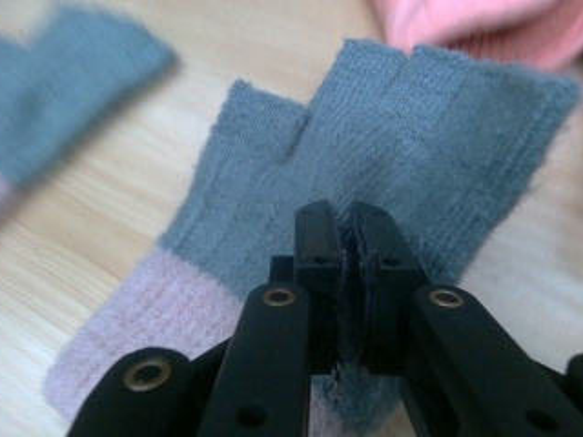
The surface at x=529, y=257 is how far from the camera (centimeters)? Round it.
Answer: around 15 cm
am i right that the surface at x=480, y=162 is further from camera than the surface at x=139, y=148
Answer: no
Find the depth of the surface at x=201, y=84. Use centimeters. Round it.
Answer: around 21 cm
Can you tell how far the surface at x=560, y=246 is from the camera (centimeters)? Round it.
Answer: around 15 cm
